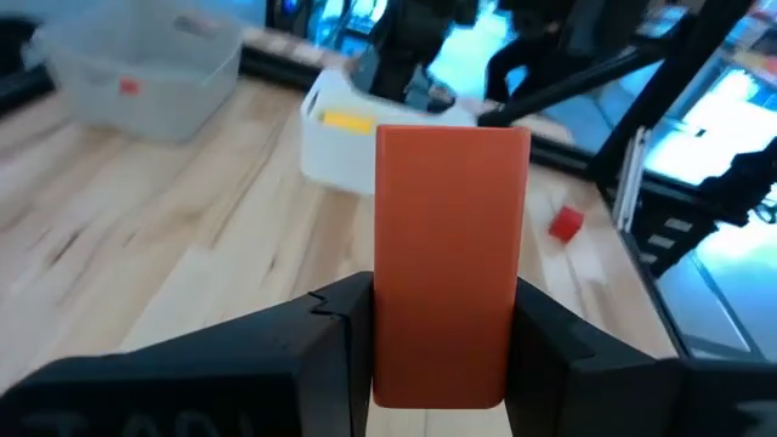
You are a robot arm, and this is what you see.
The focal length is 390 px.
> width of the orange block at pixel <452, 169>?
approx. 31 mm
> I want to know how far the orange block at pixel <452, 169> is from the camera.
approx. 83 mm
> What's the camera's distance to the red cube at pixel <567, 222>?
approx. 497 mm
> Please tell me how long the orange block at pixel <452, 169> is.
approx. 64 mm
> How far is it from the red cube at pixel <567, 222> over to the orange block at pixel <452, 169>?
approx. 463 mm
